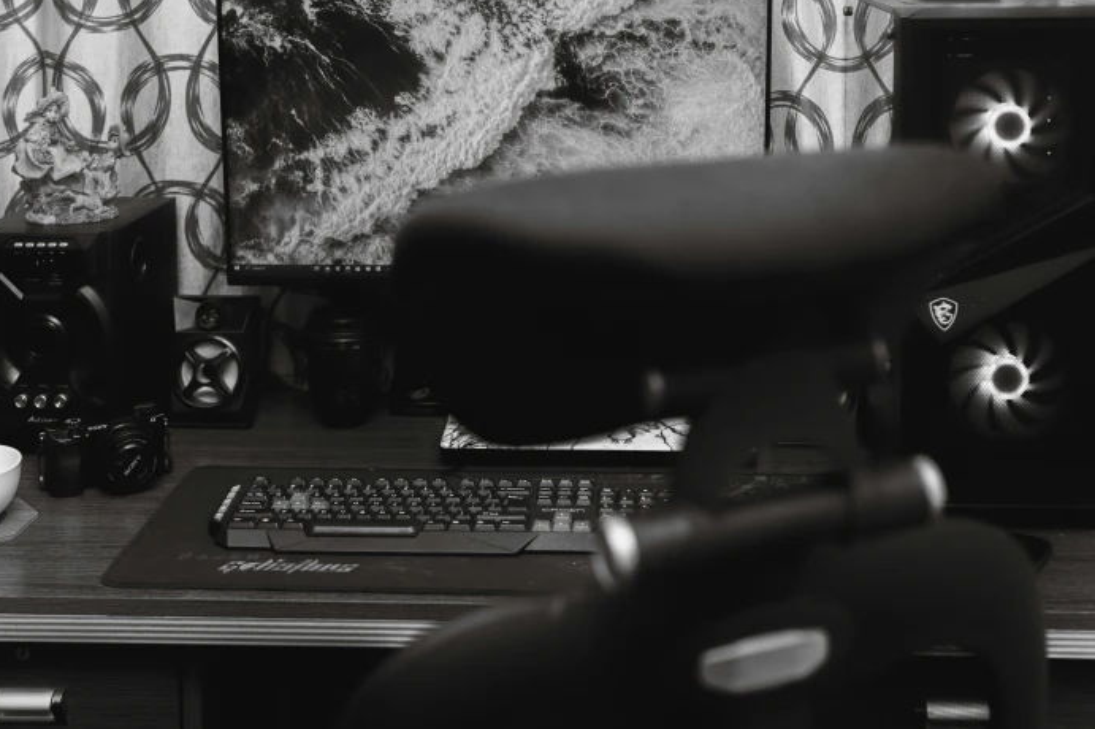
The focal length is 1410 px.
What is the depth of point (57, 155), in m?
1.615
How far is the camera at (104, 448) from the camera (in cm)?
143.3
